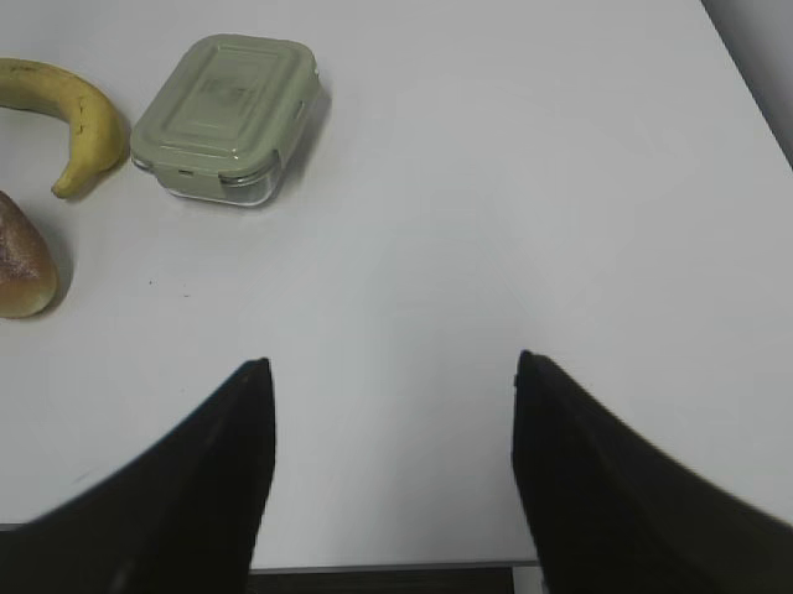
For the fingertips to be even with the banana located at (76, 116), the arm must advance 35.1 cm.
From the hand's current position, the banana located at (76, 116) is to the left.
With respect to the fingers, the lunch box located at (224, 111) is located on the left.
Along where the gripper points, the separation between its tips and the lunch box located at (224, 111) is 31.7 cm.
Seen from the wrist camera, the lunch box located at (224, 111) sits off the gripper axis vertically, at 0.4 cm up.
